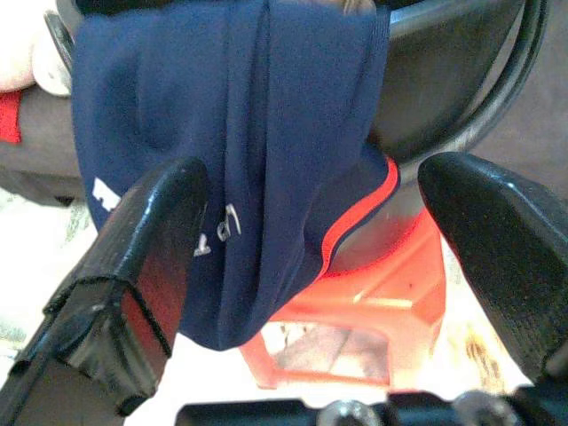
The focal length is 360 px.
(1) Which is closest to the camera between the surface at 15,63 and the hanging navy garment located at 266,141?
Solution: Going with the hanging navy garment located at 266,141.
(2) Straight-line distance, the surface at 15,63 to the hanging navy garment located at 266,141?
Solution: Just about 757 millimeters.
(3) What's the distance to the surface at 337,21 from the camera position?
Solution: 104 millimeters.
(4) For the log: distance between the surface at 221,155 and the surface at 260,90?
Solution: About 24 millimeters apart.
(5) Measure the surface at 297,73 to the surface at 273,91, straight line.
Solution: Roughly 9 millimeters.
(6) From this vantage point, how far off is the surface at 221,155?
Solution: It's about 115 millimeters away.
